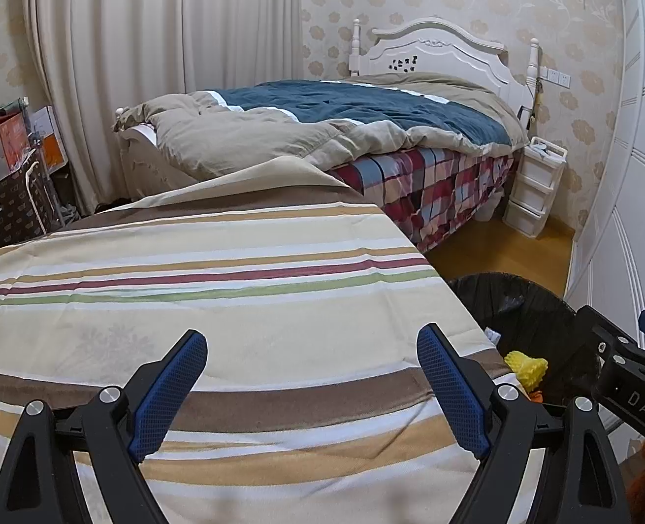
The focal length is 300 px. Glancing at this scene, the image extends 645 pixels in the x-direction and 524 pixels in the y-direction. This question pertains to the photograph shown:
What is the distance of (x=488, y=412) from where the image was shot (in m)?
0.067

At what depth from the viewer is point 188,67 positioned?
58.46 inches

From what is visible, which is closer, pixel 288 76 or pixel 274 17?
pixel 274 17

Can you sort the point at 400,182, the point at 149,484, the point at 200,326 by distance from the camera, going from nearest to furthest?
1. the point at 149,484
2. the point at 200,326
3. the point at 400,182

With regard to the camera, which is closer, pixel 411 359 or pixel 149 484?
pixel 149 484

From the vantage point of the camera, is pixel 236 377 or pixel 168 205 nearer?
pixel 236 377

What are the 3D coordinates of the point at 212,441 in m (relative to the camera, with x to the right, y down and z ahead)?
(-0.064, 0.109, 0.150)

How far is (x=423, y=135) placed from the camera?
2.211 feet

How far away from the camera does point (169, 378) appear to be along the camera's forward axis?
3.21 inches

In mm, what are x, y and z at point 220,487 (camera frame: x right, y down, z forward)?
(-55, 127, 127)

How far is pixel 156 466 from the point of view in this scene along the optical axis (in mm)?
129

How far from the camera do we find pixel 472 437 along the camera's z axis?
0.065 meters

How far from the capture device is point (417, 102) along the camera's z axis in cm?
124.7

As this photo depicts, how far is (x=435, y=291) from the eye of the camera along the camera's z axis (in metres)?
0.264

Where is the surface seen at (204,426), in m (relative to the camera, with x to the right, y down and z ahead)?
(-0.071, 0.103, 0.157)

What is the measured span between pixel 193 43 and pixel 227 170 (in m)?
1.713

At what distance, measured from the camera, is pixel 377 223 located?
0.355m

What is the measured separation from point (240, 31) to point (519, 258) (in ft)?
7.672

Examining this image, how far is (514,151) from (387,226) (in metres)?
1.590

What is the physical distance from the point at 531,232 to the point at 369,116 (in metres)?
1.518

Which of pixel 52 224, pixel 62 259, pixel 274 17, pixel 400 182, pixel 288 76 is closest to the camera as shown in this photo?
pixel 62 259

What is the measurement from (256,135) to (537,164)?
1661 millimetres

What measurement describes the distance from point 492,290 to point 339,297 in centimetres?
27.9
